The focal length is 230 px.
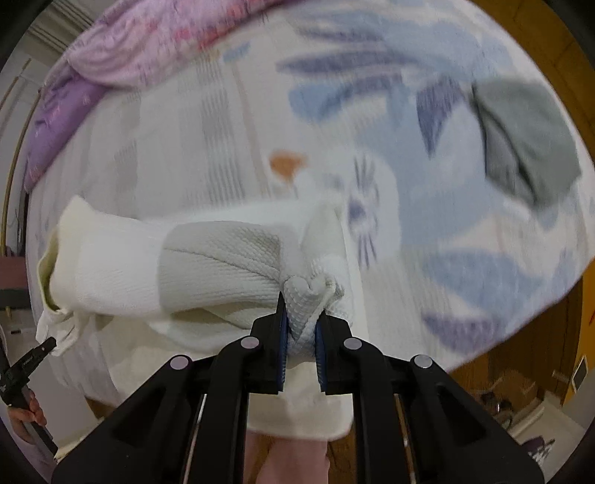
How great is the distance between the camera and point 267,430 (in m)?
0.27

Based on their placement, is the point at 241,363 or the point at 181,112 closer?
the point at 241,363

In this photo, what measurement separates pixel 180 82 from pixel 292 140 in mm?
329

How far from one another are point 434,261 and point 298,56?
1.311 feet

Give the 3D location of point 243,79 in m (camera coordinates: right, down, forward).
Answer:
(-0.093, -0.287, 0.317)

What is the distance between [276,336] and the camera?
0.08 metres

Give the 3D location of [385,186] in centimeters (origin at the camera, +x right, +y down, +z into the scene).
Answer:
(11.5, -7.5, 27.6)

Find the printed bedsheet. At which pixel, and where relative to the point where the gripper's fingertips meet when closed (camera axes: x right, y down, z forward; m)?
(428, 231), offset (0.169, -0.053, 0.134)

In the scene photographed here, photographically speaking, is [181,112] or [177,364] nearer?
[177,364]

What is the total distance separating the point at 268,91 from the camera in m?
0.30

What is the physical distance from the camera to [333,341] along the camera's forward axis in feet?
0.26

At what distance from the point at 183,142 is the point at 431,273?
41.6 cm

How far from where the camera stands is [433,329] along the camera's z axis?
0.25 m

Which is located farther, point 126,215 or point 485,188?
point 126,215

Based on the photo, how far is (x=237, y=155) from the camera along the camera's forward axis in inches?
11.53

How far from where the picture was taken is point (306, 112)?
29.7cm

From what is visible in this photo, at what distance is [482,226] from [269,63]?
439 millimetres

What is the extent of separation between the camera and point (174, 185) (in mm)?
313
